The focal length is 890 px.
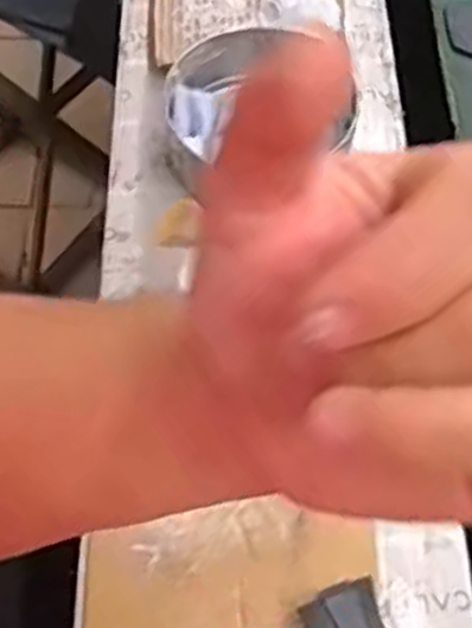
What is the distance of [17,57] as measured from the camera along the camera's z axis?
169.3 cm

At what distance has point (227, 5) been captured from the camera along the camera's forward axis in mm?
639

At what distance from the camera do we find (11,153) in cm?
156.9

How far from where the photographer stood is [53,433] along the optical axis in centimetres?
26.0

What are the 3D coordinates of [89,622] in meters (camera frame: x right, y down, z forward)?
(-0.069, 0.147, 0.454)

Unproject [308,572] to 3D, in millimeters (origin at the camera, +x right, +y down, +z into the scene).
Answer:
(37, 129, 460)

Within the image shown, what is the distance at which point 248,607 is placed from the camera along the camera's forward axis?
45.4cm

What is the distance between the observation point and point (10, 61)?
168.8 centimetres

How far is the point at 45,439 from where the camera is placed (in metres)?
0.261

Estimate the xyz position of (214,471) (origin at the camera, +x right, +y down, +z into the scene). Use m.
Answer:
(-0.005, 0.040, 0.236)

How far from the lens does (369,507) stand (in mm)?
205

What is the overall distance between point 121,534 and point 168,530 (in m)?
0.024

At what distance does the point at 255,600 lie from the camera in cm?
45.5
